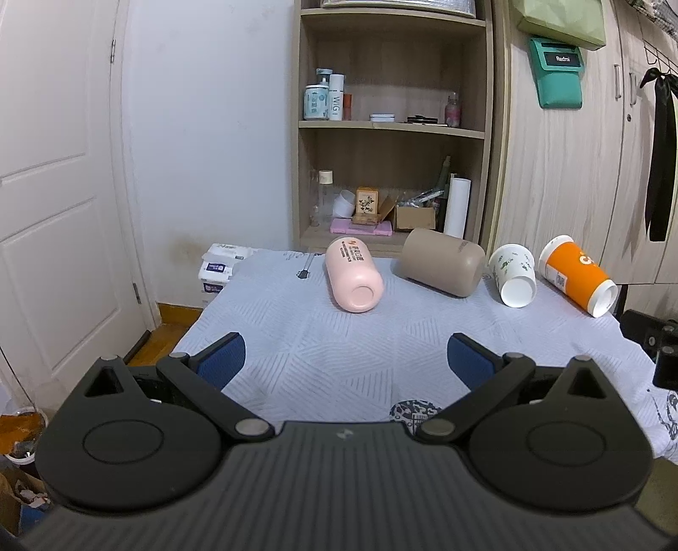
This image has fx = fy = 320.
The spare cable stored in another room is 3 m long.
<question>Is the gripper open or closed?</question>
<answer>The gripper is open, with a wide gap between its two fingers.</answer>
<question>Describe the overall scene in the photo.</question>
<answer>A black gripper with blue-padded fingers faces a table covered with a pale patterned cloth. Several cup-like containers lie on their sides on the table, in pink, taupe, white and orange. Behind it are a wooden shelf unit with assorted items, light wood cabinets and a white door.</answer>
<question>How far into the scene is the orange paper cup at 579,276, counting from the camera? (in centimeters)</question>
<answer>Maybe 37.6 cm.</answer>
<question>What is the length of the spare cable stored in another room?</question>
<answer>3 m</answer>
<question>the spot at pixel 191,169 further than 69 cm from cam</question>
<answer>yep</answer>
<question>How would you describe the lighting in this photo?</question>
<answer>Bright, fairly even indoor light</answer>
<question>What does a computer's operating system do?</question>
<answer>It manages the computer's hardware and lets other programs run on it.</answer>
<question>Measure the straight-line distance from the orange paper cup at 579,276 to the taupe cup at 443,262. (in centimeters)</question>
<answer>That's roughly 22.3 cm.</answer>
